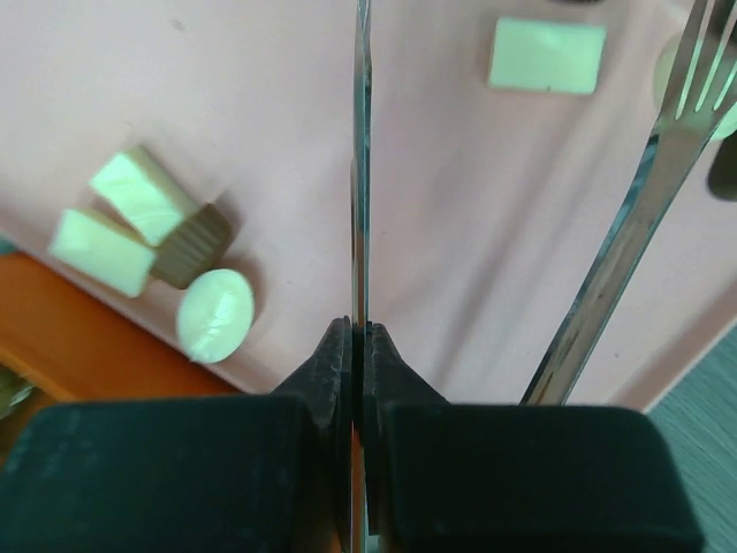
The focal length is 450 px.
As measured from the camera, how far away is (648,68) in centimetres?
16.1

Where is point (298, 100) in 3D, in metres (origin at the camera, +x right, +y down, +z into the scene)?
(-0.027, -0.065, 0.168)

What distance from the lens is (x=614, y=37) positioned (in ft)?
0.523

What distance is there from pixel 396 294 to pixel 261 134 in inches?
3.24

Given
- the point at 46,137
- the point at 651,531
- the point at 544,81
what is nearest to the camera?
the point at 651,531

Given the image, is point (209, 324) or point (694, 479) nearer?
point (209, 324)

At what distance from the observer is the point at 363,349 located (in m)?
0.112

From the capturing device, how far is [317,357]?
10.6 centimetres

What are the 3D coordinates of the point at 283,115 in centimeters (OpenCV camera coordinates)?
(-3.3, -6.0, 16.9)

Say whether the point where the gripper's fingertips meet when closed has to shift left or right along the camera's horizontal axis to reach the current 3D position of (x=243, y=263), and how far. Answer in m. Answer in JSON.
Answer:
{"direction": "left", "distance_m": 0.049}

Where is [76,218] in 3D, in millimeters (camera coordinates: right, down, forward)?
(-109, -21, 166)

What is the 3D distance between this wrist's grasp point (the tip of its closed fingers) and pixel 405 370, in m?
0.051

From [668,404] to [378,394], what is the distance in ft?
0.595

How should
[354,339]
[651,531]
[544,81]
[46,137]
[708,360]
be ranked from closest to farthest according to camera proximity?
[651,531], [354,339], [544,81], [46,137], [708,360]

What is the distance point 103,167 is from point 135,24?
0.178ft

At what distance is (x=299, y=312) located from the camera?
0.624 feet

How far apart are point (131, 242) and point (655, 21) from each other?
205 millimetres

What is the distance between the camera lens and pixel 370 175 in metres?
0.174

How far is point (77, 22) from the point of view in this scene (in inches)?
6.36

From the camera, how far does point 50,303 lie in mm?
162

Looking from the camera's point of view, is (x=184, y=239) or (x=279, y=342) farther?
(x=279, y=342)

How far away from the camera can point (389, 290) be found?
0.187 meters

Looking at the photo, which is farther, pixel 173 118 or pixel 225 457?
pixel 173 118

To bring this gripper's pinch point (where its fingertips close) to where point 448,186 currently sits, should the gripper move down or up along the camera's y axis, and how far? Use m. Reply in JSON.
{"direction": "up", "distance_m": 0.053}

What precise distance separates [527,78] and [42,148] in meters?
0.184

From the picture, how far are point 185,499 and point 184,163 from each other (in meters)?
0.167

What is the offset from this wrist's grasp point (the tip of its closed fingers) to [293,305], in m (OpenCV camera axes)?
(-0.030, -0.005, 0.040)
